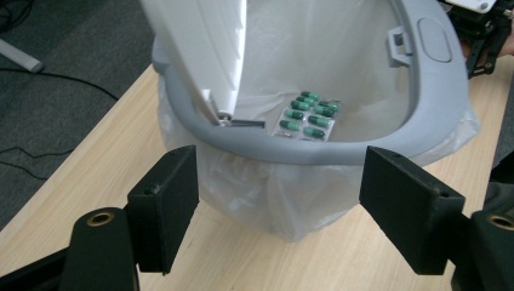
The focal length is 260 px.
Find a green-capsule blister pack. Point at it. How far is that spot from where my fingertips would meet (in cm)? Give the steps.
Where the fingertips would meet: at (279, 163), depth ≈ 11.4 cm
Green-capsule blister pack: at (306, 123), depth ≈ 26.9 cm
Ahead = object depth − fingertip depth = 26.9 − 11.4 = 15.5 cm
Right of the fingertips ≈ 4.0 cm
Down from the fingertips ≈ -3.1 cm
Total distance = √(ahead² + right² + down²) = √(15.5² + 4.0² + (-3.1)²) = 16.3 cm
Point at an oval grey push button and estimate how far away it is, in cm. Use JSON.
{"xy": [433, 34], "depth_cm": 18.7}
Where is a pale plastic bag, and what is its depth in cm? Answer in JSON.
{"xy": [317, 51], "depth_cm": 27.4}
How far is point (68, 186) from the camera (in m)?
0.41
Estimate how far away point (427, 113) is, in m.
0.16
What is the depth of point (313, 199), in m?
0.19
